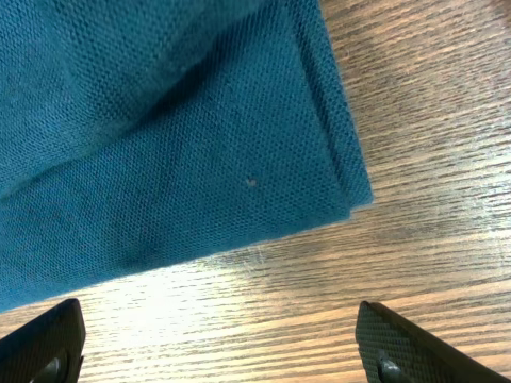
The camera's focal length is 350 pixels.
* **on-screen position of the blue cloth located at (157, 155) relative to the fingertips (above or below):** Above.
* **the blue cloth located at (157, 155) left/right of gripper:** Left.
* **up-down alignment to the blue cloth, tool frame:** Up: 4.0 centimeters.
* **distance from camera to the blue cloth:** 9.7 centimeters.
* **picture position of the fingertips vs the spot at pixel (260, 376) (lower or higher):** Higher.
